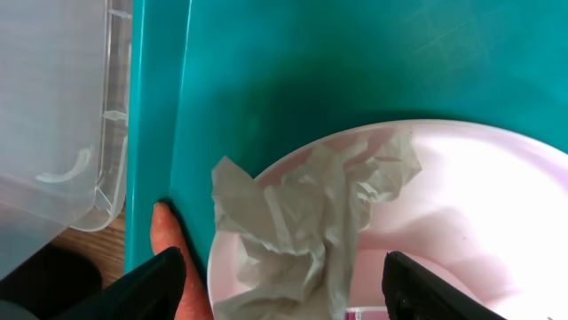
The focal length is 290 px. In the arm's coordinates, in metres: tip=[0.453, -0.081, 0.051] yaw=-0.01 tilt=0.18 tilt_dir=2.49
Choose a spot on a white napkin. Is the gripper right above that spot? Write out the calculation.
White napkin: pixel (298, 219)
Spot straight below the gripper: (282, 258)
Error right in the image: about 0.004 m
Error up in the image: about 0.013 m
Image right, in the arm's axes = (cos(yaw), sin(yaw)) = (cos(-0.01), sin(-0.01)) = (1.000, -0.010)
Image up, in the arm's axes = (-sin(yaw), cos(yaw)) = (0.010, 1.000)
Move = error right * image right + error up * image up = 0.004 * (1.000, -0.010) + 0.013 * (0.010, 1.000) = (0.004, 0.013) m
Goal = tip + move = (0.453, -0.081) + (0.004, 0.013) = (0.457, -0.068) m
Distance to move = sqrt(0.004^2 + 0.013^2) = 0.014 m
Lined up (within 0.02 m)? 0.014 < 0.02, so yes
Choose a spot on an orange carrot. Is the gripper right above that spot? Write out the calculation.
Orange carrot: pixel (166, 236)
Spot straight below the gripper: (282, 258)
Error right in the image: about -0.068 m
Error up in the image: about -0.025 m (measured in the arm's xy plane; from this camera angle, the point appears above the landing spot)
Image right, in the arm's axes = (cos(yaw), sin(yaw)) = (cos(-0.01), sin(-0.01)) = (1.000, -0.010)
Image up, in the arm's axes = (-sin(yaw), cos(yaw)) = (0.010, 1.000)
Move = error right * image right + error up * image up = -0.068 * (1.000, -0.010) + (-0.025) * (0.010, 1.000) = (-0.068, -0.024) m
Goal = tip + move = (0.453, -0.081) + (-0.068, -0.024) = (0.385, -0.105) m
Distance to move = sqrt((-0.068)^2 + (-0.024)^2) = 0.072 m
Lined up (within 0.02 m)? 0.072 >= 0.02, so no
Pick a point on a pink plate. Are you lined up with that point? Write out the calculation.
Pink plate: pixel (476, 217)
Spot straight below the gripper: (282, 258)
Error right in the image: about 0.078 m
Error up in the image: about 0.000 m
Image right, in the arm's axes = (cos(yaw), sin(yaw)) = (cos(-0.01), sin(-0.01)) = (1.000, -0.010)
Image up, in the arm's axes = (-sin(yaw), cos(yaw)) = (0.010, 1.000)
Move = error right * image right + error up * image up = 0.078 * (1.000, -0.010) + 0.000 * (0.010, 1.000) = (0.078, -0.001) m
Goal = tip + move = (0.453, -0.081) + (0.078, -0.001) = (0.531, -0.082) m
Distance to move = sqrt(0.078^2 + (-0.001)^2) = 0.078 m
Lined up (within 0.02 m)? 0.078 >= 0.02, so no
